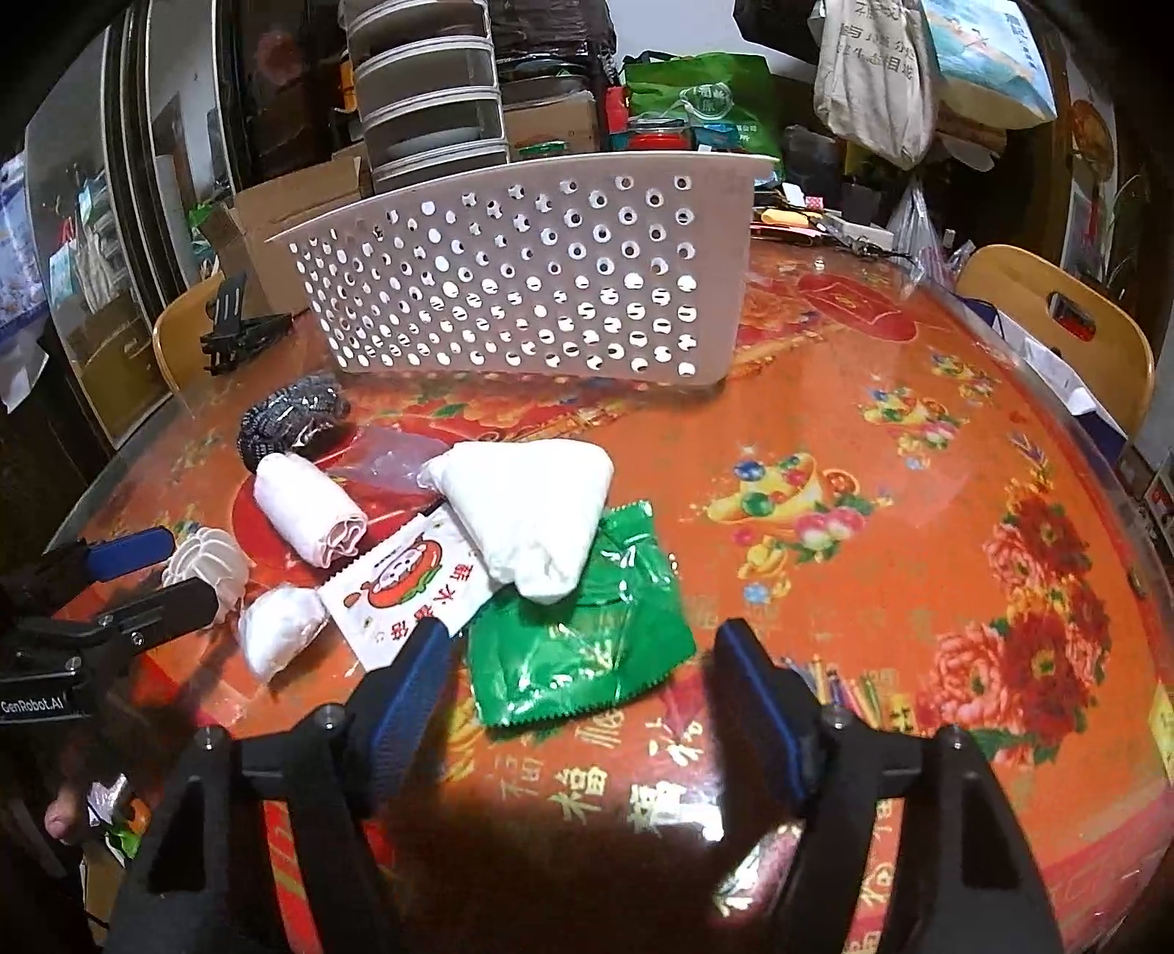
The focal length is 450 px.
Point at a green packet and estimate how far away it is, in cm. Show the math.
Pixel: (580, 624)
Edge pixels: (467, 647), (680, 589)
Size in the image = √((680 - 467)² + (647 - 589)²) = 221 px
Physical size ≈ 6.4 cm
Distance from the camera = focal length · physical size / size in the image = 450 · 6.4 / 221 = 13.0 cm
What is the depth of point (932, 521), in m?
0.15
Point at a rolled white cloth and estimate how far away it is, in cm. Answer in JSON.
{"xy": [312, 507], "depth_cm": 15.3}
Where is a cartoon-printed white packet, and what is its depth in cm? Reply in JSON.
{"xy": [412, 588], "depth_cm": 14.0}
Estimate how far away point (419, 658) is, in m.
0.09
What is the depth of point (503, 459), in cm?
15.9
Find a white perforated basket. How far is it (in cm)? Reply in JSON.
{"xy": [514, 279], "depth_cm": 19.3}
